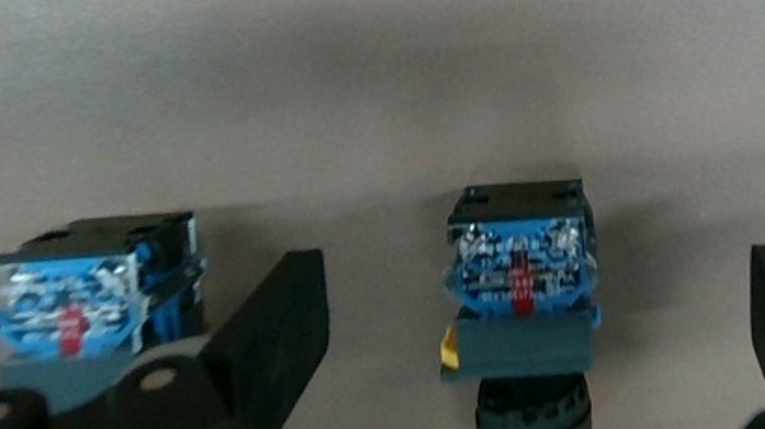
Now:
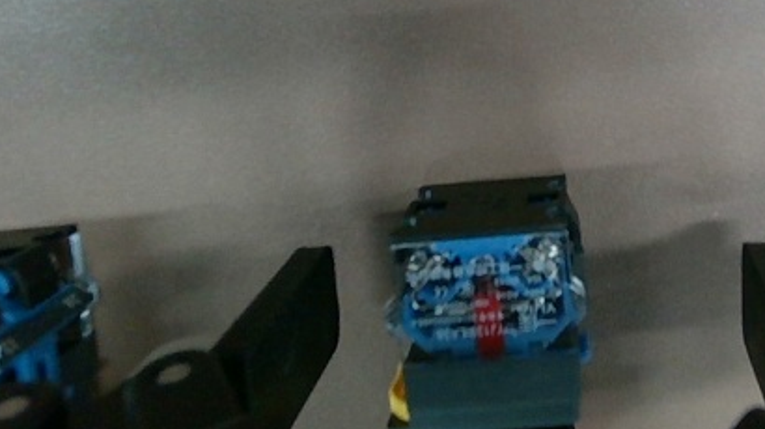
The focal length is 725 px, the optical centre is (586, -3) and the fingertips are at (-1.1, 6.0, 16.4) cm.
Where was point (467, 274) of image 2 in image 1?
[506, 250]
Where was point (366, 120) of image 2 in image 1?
[424, 131]
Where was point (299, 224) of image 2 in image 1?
[369, 213]
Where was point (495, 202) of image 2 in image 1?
[527, 197]
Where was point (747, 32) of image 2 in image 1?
[728, 67]
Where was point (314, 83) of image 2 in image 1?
[383, 101]
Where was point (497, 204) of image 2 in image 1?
[528, 198]
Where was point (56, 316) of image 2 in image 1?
[179, 283]
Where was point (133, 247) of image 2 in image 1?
[237, 230]
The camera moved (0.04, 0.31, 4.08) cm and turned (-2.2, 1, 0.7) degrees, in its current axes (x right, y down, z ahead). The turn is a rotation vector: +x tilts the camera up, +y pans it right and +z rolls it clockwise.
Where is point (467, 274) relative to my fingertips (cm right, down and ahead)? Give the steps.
Match in image 1: (506, 250)
Lens distortion: small
With the camera's turn undone = (506, 250) rotated by (2.2, -1, -0.7) degrees = (497, 221)
Shift in y = 221 - 274 = -53 px
Pixels from centre = 221 - (-3) = 224 px
Depth = (focal length * move down - pixels from centre * move ahead) / shift = (725 * 0.31 - 224 * 4.08) / (-53) = (224.75 - 913.92) / (-53) = -689.17 / (-53) = 13.0 cm
Right of the camera = (x - centre x) * depth / focal length = (467 - 586) * 13.0 / 725 = -2.1 cm
Down from the camera = (y - centre y) * depth / focal length = (274 - (-3)) * 13.0 / 725 = 5.0 cm
Offset = (right, down, depth) - fingertips = (-2.1, 5.0, 13.0) - (-1.1, 6.0, 16.4) = (-1.0, -1.0, -3.4) cm
Would closing now pinch that exact spot? maybe
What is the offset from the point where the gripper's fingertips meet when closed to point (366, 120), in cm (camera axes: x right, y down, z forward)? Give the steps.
Match in image 1: (424, 131)
Lens distortion: small
With the camera's turn undone = (424, 131) rotated by (2.2, -1, -0.7) degrees = (413, 105)
Shift in x = 413 - 366 = 47 px
Pixels from centre = 413 - 586 = -173 px
Depth = (focal length * move right - pixels from centre * move ahead) / shift = (725 * 0.04 - (-173) * 4.08) / 47 = (29 - (-705.84)) / 47 = 734.84 / 47 = 15.6 cm
Right of the camera = (x - centre x) * depth / focal length = (366 - 586) * 15.6 / 725 = -4.7 cm
Down from the camera = (y - centre y) * depth / focal length = (120 - (-3)) * 15.6 / 725 = 2.6 cm
Offset = (right, down, depth) - fingertips = (-4.7, 2.6, 15.6) - (-1.1, 6.0, 16.4) = (-3.6, -3.4, -0.8) cm
Would closing now pinch that exact spot? no
